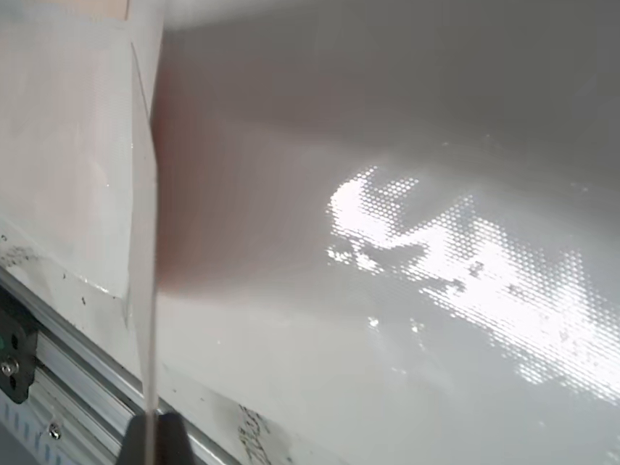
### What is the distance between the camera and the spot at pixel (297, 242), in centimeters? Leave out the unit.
17.7

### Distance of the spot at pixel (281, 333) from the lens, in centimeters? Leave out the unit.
19.4

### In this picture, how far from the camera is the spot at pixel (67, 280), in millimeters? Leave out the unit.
255

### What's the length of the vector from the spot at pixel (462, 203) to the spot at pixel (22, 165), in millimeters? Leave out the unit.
197

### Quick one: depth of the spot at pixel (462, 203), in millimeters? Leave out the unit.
156

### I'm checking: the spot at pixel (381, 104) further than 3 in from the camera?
Yes.

